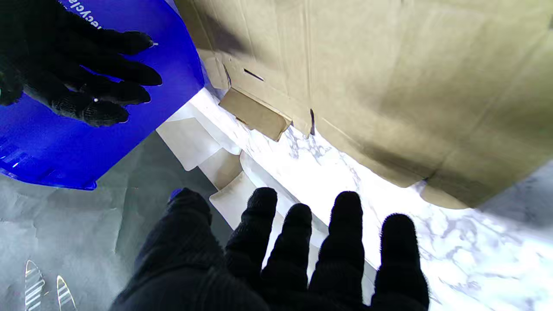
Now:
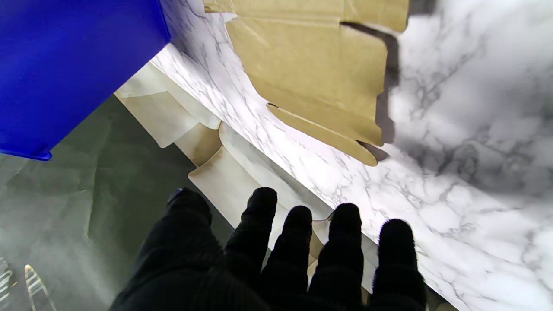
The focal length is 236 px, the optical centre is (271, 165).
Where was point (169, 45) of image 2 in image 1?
[203, 88]
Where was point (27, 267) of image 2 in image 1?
[58, 277]
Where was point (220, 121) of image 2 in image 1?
[241, 148]
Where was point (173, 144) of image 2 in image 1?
[197, 167]
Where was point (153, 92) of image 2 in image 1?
[181, 118]
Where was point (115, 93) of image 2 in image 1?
hidden
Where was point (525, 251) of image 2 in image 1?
out of view
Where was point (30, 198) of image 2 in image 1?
[66, 213]
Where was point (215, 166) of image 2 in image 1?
[235, 190]
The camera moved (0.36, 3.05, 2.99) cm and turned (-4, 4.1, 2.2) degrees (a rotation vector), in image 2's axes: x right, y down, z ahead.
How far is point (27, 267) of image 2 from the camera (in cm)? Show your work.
Match in image 1: (58, 277)
Lens distortion: too large to triangulate
Estimated depth ≈ 59.8 cm
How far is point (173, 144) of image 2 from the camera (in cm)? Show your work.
Match in image 1: (197, 167)
Lens distortion: small
Corrected for the turn = (197, 167) rotated by (4, -4.1, -2.2) degrees = (178, 154)
Parallax in y = 154 − 144 = 10 px
Pixels from centre = 154 − 165 = -11 px
Depth = (focal length × move down − pixels from centre × move ahead) ÷ parallax = (236 × 3.05 − (-11) × 2.99) ÷ 10 = (719.8 − (-32.89)) ÷ 10 = 752.69 ÷ 10 = 75.3 cm
